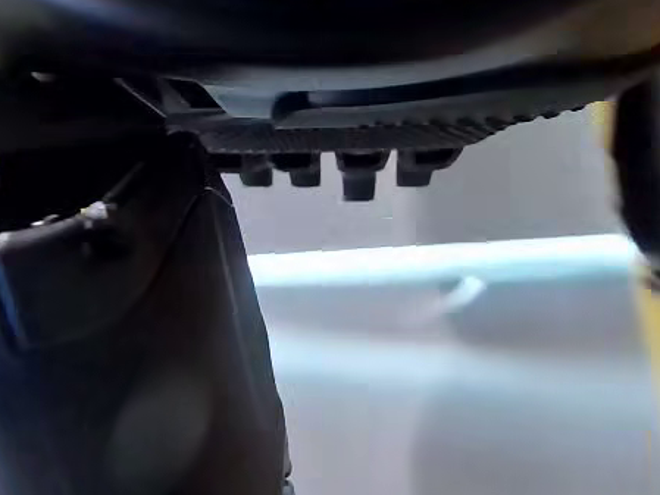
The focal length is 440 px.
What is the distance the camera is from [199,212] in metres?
0.064

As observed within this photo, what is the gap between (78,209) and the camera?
55 mm

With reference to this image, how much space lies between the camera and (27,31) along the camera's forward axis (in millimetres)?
50

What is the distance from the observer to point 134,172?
59mm

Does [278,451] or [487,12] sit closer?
[487,12]

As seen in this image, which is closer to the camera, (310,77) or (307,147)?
(310,77)

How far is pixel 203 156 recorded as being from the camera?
7.1 centimetres

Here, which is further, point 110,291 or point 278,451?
point 278,451

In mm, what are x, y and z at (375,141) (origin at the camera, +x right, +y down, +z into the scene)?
(9, -20, 86)

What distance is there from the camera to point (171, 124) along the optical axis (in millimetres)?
73

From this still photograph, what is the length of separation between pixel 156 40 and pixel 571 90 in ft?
0.182

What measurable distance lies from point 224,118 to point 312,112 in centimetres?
1.5

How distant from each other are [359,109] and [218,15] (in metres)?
0.027

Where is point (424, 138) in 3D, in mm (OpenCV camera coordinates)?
(17, -20, 83)

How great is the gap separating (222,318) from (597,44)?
0.201 feet

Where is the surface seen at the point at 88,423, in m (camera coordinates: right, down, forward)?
(-0.030, 0.022, 0.053)

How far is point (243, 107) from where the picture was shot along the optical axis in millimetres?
68

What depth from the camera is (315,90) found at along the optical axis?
0.061m

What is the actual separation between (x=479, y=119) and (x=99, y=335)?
2.53 inches

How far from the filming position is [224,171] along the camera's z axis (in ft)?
0.367

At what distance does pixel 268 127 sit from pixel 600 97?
0.050 metres
